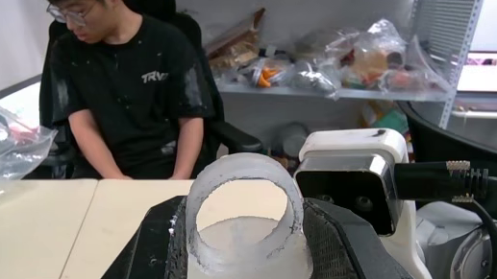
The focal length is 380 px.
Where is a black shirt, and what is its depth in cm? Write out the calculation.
Location: (138, 84)
Edges: (54, 118), (206, 85)
Size in the image = √((206 - 54)² + (118 - 85)²) = 156 px
True size ≈ 43.5 cm
Depth = focal length · true size / size in the image = 380 · 43.5 / 156 = 106.0 cm
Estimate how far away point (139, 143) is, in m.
1.049
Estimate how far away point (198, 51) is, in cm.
116.2
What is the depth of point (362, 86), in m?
1.410
